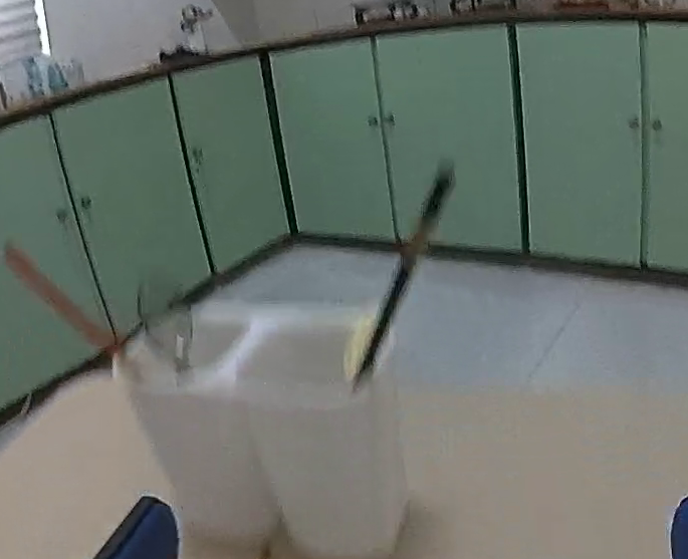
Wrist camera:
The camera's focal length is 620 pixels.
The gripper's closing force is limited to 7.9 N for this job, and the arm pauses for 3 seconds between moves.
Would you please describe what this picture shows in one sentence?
Two joined whitish containers holding a few thin stick-like items stand on a pale surface, with a row of cupboards under a countertop in the background.
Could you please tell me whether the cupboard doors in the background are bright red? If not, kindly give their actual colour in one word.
Green
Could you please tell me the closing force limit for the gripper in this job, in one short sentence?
The gripper's closing force is limited to 7.9 N.
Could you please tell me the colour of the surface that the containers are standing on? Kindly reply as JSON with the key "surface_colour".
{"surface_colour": "beige"}
Is the dark chopstick seen at x=391, y=301 nearer to the camera than the spot at x=444, y=53, or the other way round?
The dark chopstick seen at x=391, y=301 is closer to the camera.
